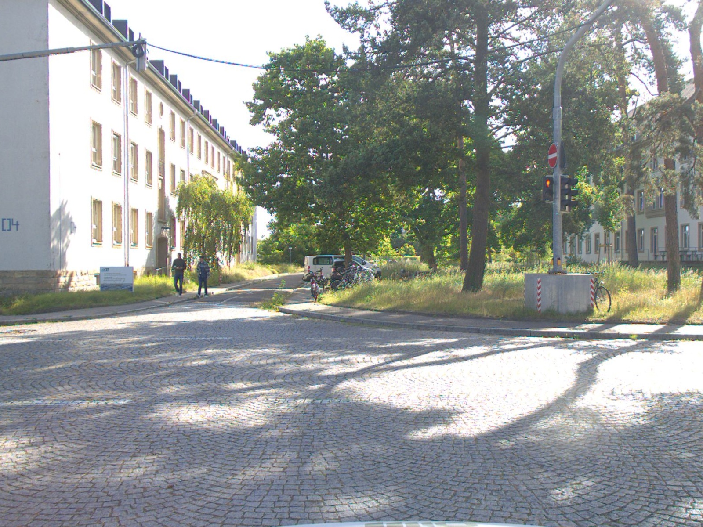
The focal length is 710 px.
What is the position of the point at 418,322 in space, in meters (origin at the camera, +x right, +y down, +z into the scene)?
(1.64, 1.37, 17.31)

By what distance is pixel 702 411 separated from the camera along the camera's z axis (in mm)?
6957

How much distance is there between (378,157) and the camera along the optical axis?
21.2m

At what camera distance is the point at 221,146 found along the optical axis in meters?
67.1

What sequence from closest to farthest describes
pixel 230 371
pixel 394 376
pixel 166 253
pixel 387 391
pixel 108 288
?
pixel 387 391
pixel 394 376
pixel 230 371
pixel 108 288
pixel 166 253

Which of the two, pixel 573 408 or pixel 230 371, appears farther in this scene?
pixel 230 371

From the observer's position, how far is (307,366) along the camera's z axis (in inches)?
403

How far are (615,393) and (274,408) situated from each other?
3.83 meters

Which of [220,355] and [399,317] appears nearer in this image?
[220,355]

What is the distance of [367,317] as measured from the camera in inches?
740

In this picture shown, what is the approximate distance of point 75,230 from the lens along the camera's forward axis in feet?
103

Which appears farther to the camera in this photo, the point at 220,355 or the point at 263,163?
the point at 263,163

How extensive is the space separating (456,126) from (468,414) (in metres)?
17.9

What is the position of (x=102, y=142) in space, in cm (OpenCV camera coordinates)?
(-1196, -553, 3465)

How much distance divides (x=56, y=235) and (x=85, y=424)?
80.3ft

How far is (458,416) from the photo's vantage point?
7043 mm

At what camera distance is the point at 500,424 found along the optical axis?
21.4 ft

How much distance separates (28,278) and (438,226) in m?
39.6

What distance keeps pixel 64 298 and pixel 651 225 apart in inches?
2143

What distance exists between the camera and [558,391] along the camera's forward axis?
8.05m

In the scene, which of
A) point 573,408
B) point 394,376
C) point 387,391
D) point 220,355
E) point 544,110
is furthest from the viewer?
point 544,110

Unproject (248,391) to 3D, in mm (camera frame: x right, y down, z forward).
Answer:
(-1192, 1411, 8311)

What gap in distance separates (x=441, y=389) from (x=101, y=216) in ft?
97.2
